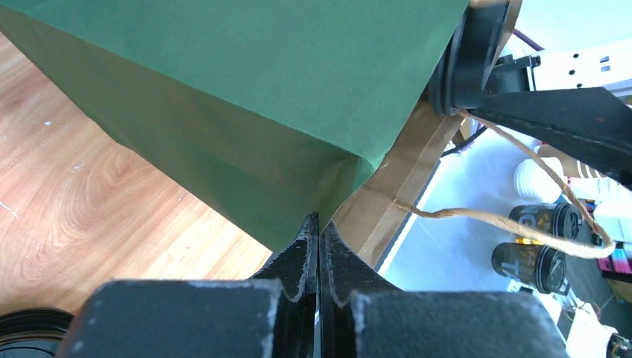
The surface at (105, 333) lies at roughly 30 mm from the camera.
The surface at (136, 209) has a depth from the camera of 295 mm.
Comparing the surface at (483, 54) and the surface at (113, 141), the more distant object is the surface at (113, 141).
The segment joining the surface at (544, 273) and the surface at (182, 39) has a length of 650 mm.
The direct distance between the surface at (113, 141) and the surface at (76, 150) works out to 28 mm.
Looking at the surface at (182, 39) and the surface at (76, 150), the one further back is the surface at (76, 150).
